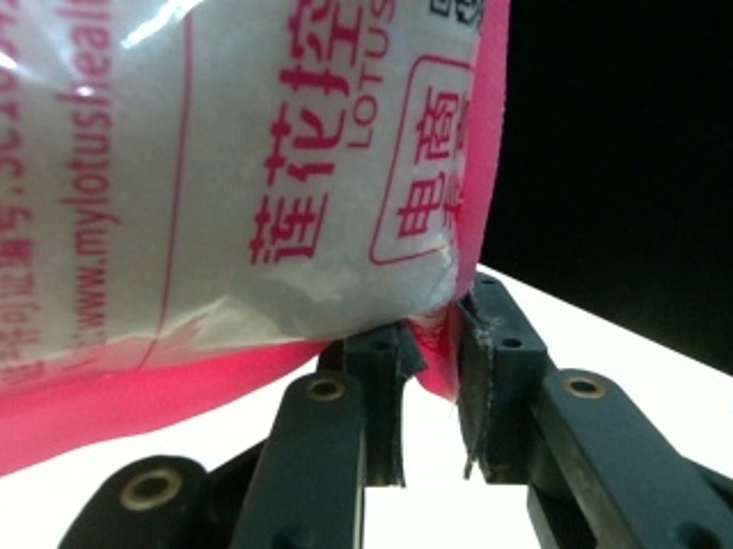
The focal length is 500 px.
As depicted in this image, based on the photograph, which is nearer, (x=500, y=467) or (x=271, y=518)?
(x=271, y=518)

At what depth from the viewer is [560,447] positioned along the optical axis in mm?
64

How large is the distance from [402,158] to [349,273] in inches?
0.73

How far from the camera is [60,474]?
17.6 cm

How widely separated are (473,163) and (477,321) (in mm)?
26

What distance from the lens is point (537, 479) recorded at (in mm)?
75

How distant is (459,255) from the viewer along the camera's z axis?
8.8 centimetres

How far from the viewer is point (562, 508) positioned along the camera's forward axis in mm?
69

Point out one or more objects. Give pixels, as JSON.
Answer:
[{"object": "bag", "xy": [127, 195]}]

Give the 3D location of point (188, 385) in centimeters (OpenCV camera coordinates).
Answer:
(-2.9, 1.8, 8.2)

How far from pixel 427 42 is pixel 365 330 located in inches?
1.76

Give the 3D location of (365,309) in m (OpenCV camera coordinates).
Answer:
(0.000, 0.006, 0.080)

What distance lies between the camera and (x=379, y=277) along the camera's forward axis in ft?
0.255

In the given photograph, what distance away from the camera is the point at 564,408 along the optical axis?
0.066m

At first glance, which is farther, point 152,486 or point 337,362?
point 337,362

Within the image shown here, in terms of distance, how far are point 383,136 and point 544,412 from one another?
1.76 inches

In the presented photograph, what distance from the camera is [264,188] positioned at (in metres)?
0.062
